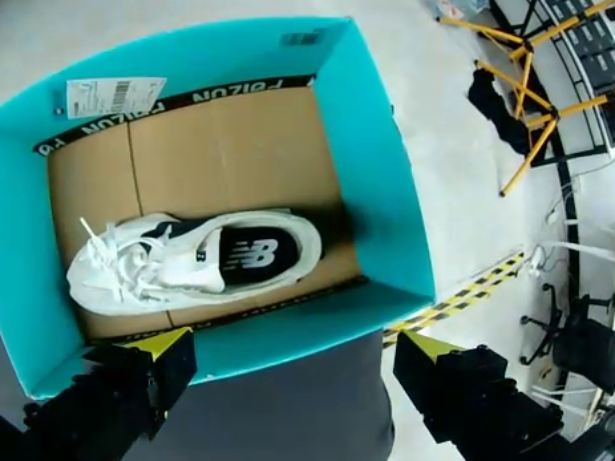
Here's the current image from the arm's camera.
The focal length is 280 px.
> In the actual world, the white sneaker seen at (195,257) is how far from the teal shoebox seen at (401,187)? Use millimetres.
186 mm
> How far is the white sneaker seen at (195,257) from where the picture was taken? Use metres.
Roughly 0.223 m from the viewpoint.
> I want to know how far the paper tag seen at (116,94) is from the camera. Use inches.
Its depth is about 8.9 in.
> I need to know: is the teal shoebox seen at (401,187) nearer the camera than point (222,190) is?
Yes.
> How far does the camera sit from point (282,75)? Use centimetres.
Close to 31.1 cm.
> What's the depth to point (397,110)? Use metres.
1.312 m from the camera.
